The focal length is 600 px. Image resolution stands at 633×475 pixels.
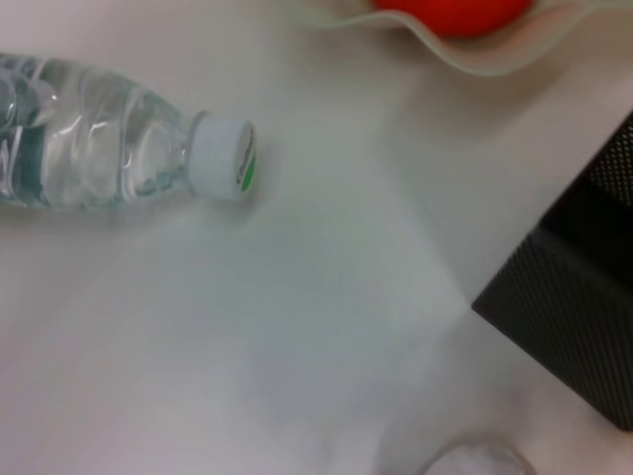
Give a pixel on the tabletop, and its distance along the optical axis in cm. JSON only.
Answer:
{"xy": [247, 327], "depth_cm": 24.7}

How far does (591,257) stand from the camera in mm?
136

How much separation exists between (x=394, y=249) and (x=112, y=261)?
122mm

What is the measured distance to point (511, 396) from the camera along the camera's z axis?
0.754 ft

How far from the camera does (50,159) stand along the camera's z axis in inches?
8.88

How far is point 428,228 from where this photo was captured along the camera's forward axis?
252mm

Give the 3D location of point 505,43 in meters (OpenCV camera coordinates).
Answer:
(0.079, -0.085, 0.261)

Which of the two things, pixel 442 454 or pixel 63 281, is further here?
pixel 63 281

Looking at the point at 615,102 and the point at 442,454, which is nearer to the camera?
the point at 442,454

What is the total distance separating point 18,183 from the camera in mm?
229

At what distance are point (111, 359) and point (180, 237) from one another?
0.057 m

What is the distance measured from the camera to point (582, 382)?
212 mm

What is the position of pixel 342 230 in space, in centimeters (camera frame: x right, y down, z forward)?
(0.8, -0.4, 25.5)

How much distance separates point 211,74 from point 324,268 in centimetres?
10.9

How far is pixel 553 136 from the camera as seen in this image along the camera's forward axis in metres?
0.258

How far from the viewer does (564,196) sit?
139mm

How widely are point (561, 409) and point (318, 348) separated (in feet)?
0.309

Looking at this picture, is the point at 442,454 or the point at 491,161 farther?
the point at 491,161
